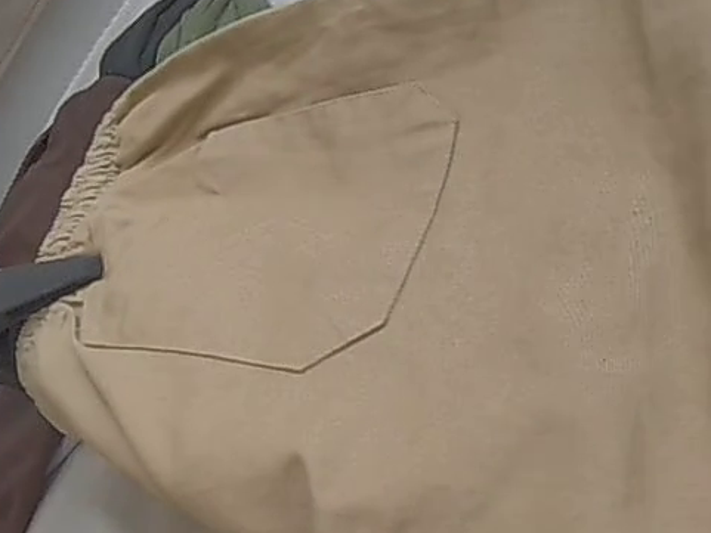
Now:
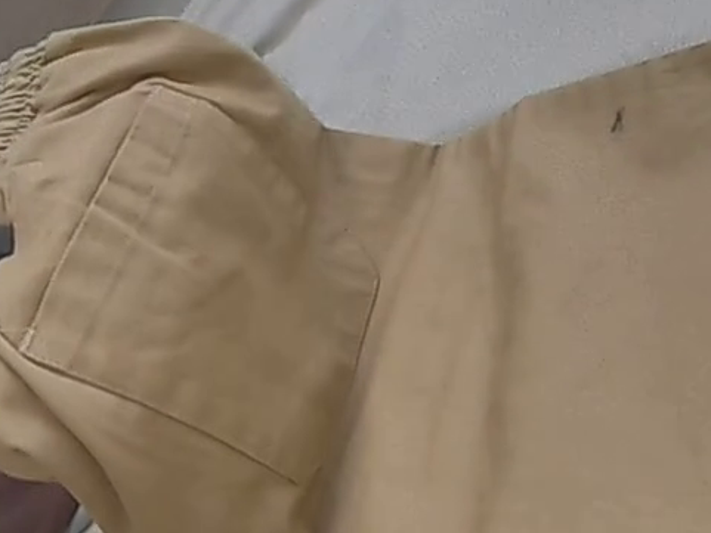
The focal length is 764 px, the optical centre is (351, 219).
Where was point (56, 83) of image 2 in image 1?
moved
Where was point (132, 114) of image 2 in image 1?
moved
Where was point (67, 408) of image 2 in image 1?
moved
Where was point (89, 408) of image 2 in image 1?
moved
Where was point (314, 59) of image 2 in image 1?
out of view
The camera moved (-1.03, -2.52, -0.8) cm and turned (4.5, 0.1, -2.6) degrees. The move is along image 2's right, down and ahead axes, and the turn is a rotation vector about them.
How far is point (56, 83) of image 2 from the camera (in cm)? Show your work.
Match in image 1: it moved, so can't triangulate
Depth ≈ 29.4 cm
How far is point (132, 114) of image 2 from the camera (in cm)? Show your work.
Match in image 1: it moved, so can't triangulate
Depth ≈ 27.8 cm
